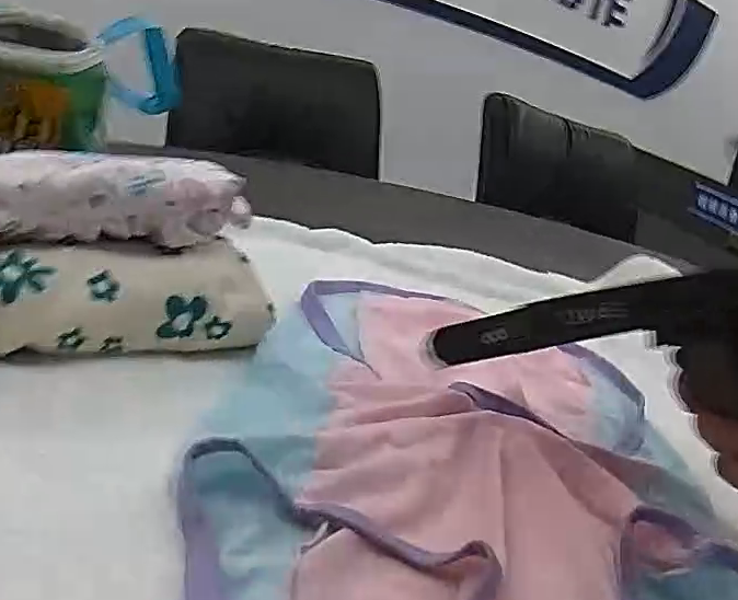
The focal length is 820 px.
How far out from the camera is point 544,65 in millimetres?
3139

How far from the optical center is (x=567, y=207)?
1.89 metres

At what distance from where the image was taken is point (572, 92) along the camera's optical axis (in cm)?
323.5

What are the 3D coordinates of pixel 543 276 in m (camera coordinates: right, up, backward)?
(0.171, 0.028, -0.795)

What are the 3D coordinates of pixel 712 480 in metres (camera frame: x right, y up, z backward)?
(0.205, -0.094, -0.446)

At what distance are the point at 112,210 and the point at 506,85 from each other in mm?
2936

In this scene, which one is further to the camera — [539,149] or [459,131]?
[459,131]

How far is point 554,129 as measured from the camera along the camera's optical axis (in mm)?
1905

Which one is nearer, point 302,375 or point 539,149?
point 302,375

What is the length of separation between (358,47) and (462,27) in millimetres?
425

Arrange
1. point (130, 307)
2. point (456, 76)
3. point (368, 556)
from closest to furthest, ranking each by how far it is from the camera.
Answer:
point (368, 556) → point (130, 307) → point (456, 76)

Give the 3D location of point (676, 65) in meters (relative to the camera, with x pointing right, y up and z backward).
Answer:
(1.370, 1.126, -3.405)

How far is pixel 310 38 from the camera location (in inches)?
106.68

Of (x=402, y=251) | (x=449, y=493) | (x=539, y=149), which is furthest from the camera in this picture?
(x=539, y=149)

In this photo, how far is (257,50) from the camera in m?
1.75

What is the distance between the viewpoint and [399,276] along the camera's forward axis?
67.2cm

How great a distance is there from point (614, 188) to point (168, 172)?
176.8 centimetres

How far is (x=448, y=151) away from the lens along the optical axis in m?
3.09

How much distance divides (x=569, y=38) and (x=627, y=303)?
10.231ft

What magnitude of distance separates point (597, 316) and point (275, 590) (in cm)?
16.9

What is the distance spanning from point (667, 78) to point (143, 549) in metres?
3.64

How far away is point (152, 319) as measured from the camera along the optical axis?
370 mm

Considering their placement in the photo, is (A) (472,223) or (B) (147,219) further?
(A) (472,223)
